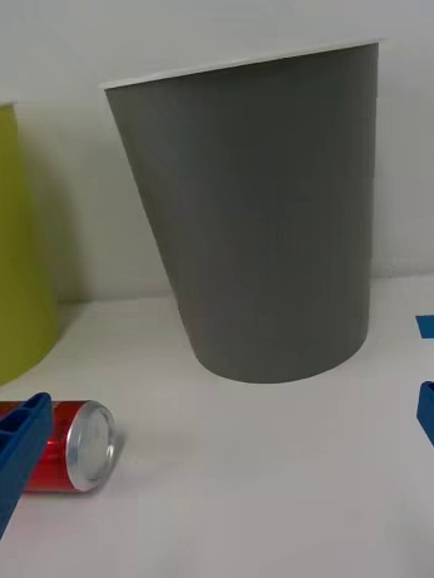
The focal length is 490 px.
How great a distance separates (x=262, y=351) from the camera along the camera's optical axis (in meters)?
0.367

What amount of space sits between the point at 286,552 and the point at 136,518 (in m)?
0.089

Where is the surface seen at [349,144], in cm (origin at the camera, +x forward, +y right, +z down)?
(30.8, 8.5, -9.3)

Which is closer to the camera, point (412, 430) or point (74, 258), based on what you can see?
point (412, 430)

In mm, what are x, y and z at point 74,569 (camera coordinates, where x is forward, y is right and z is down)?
(265, -74, 146)

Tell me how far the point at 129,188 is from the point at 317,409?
300 mm

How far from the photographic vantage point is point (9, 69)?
0.476 m

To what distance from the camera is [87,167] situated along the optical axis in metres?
0.510

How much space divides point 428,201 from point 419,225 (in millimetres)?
26

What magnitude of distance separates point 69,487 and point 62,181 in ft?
1.090

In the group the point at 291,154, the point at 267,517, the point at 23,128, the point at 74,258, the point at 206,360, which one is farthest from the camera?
the point at 74,258

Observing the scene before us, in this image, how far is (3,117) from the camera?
40.1 cm

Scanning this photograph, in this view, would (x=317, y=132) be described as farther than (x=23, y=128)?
No

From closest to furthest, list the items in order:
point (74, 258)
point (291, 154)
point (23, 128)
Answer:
point (291, 154) → point (23, 128) → point (74, 258)

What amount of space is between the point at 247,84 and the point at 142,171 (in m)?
0.101

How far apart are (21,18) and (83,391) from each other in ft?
1.148

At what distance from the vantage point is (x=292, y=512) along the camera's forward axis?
0.273 meters

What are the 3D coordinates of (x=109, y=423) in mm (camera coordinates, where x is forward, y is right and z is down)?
(325, -69, 86)

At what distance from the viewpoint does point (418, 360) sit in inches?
14.76

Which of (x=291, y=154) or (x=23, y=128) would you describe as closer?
(x=291, y=154)

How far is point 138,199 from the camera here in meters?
0.517

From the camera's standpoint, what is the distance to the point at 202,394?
1.256 ft

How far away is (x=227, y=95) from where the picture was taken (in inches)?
10.75
